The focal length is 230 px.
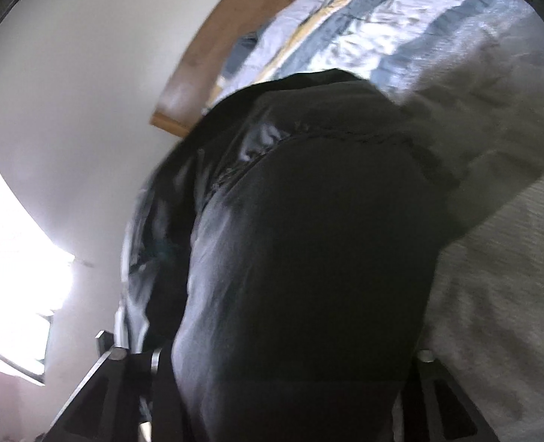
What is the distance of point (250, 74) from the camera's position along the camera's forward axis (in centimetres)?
107.3

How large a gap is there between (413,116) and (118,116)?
2.15 meters

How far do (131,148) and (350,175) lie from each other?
7.600 ft

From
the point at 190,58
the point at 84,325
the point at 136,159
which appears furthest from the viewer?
the point at 136,159

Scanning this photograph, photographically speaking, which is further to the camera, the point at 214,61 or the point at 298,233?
the point at 214,61

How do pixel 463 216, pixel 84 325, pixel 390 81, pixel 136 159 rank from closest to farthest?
1. pixel 463 216
2. pixel 390 81
3. pixel 84 325
4. pixel 136 159

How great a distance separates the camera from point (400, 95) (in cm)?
19.6

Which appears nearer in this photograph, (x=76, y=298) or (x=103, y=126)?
(x=76, y=298)

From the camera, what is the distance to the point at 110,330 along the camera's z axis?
109.7 cm

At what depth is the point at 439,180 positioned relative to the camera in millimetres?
136

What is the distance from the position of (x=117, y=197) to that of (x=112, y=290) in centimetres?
75.6

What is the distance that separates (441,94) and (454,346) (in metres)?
0.21

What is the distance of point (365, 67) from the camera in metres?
0.27

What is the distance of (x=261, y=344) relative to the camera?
0.06m

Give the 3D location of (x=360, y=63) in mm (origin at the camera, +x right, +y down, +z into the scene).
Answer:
(141, -255, 287)

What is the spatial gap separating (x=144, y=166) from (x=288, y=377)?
2230mm

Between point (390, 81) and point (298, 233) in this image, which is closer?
point (298, 233)

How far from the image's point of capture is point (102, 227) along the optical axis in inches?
54.05

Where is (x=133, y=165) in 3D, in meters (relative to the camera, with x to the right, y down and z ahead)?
(-1.249, -0.523, 1.784)

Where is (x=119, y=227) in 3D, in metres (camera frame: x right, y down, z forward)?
(-1.158, 0.028, 1.482)

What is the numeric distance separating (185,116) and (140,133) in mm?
491

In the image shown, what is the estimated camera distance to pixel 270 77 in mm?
785

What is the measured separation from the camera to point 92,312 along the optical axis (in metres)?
1.07
